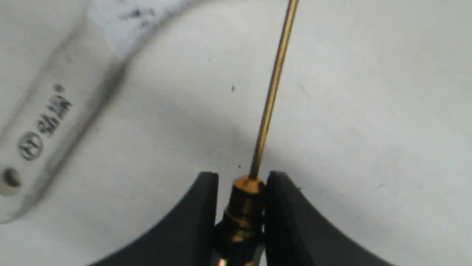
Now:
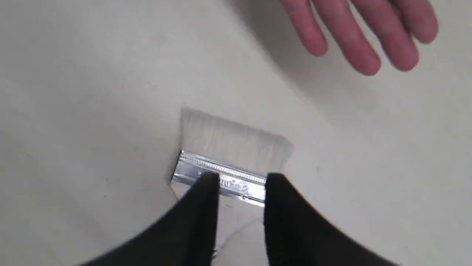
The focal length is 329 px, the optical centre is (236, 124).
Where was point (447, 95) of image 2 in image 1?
out of view
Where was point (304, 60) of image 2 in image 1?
out of view
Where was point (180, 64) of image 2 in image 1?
out of view
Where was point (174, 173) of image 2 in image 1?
out of view
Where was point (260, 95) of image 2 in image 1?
out of view
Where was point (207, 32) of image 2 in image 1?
out of view
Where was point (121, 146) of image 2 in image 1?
out of view
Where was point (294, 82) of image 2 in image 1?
out of view
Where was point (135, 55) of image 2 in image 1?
out of view
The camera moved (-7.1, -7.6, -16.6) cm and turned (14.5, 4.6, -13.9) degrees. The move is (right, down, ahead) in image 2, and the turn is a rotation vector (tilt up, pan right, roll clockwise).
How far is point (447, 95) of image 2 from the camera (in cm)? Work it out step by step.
Match in image 1: out of view, so can't triangulate
Depth by eye: about 34.2 cm
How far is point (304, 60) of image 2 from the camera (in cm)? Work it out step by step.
Match in image 1: out of view, so can't triangulate
Depth by eye: about 32.7 cm
